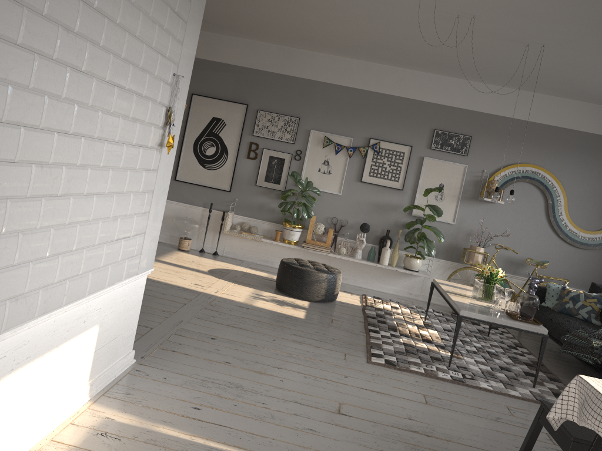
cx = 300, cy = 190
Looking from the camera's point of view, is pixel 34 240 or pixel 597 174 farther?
pixel 597 174

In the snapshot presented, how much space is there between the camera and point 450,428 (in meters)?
3.19

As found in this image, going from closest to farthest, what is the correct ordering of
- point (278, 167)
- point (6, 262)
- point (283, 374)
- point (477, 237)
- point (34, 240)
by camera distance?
point (6, 262)
point (34, 240)
point (283, 374)
point (477, 237)
point (278, 167)

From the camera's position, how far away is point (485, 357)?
4813 millimetres

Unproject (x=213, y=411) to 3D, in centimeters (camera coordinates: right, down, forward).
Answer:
(-47, 119, 279)

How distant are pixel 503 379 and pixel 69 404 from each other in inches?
133

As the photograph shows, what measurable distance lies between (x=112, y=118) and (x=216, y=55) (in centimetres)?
520

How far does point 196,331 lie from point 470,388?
214cm

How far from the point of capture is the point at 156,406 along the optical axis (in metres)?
2.73

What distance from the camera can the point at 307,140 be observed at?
23.3ft

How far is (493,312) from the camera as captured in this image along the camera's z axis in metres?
4.47

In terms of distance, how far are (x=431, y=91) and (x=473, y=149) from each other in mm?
956

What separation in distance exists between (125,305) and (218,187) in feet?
14.3

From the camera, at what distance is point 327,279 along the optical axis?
222 inches

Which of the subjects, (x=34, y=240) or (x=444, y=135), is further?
(x=444, y=135)

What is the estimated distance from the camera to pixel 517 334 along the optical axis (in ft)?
20.1

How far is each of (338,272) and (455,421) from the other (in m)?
2.67

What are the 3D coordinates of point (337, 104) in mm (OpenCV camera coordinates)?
(499, -1166, 7063)

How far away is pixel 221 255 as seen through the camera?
7180 millimetres

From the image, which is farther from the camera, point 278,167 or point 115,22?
point 278,167

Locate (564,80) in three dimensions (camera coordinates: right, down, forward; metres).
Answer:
(3.03, -1.26, 5.97)

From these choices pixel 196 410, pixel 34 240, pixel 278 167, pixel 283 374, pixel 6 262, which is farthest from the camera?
pixel 278 167

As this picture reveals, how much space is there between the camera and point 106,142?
7.42 feet
